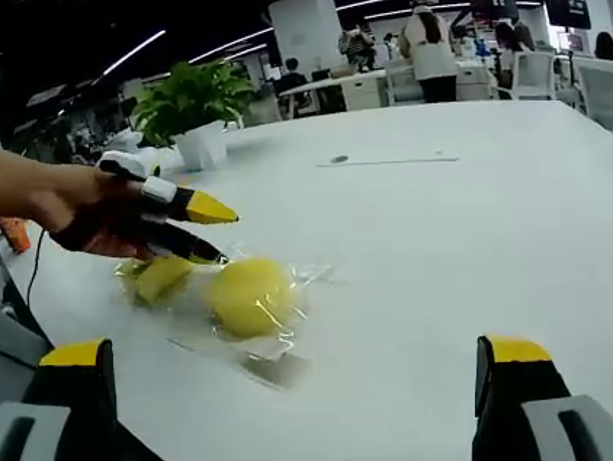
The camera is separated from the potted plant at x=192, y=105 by 74.4 centimetres.
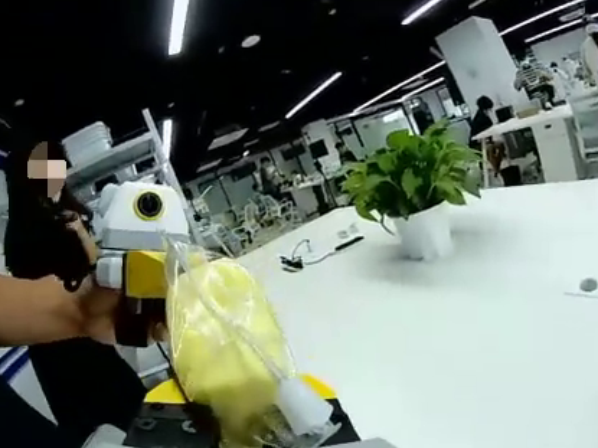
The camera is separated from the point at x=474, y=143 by 311.7 centimetres.
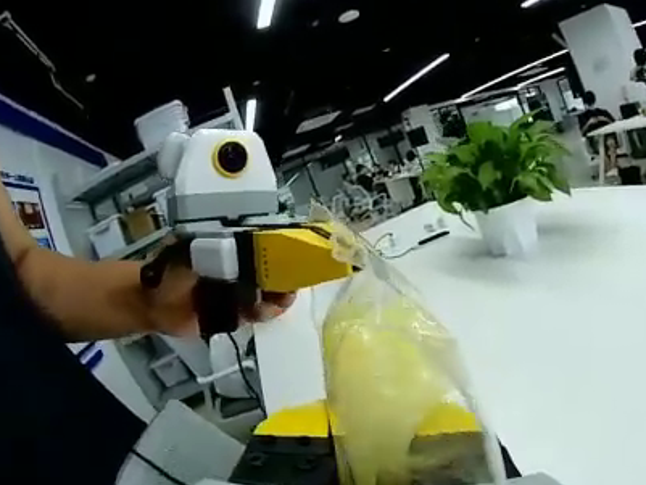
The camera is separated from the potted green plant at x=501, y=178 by 64.5 centimetres.
